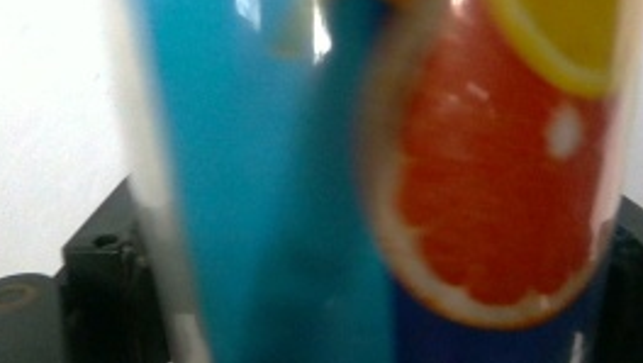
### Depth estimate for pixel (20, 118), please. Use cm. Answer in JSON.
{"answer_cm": 9.5}

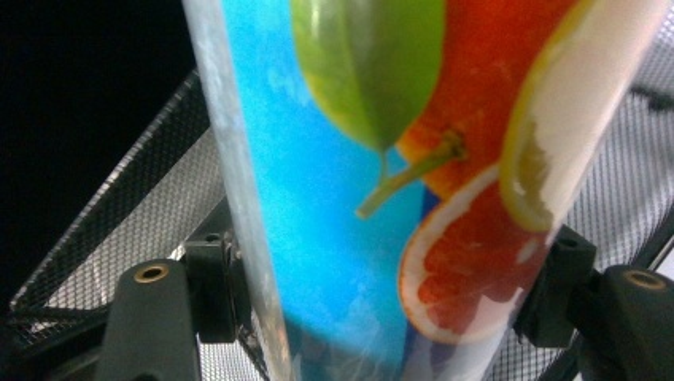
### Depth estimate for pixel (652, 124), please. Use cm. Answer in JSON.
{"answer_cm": 19.7}

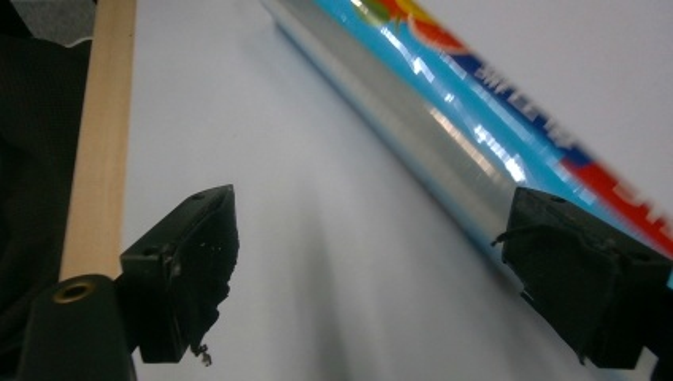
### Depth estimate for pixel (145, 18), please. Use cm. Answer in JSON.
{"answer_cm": 23.1}

